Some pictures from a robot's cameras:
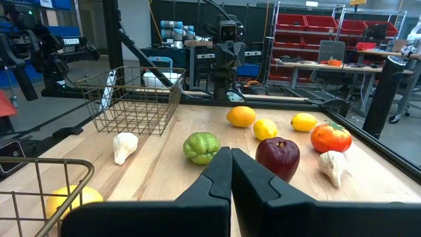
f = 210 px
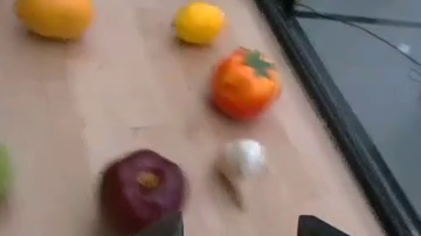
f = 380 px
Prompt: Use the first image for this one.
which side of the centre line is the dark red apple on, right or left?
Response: right

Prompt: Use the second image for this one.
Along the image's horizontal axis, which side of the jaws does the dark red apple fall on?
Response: left

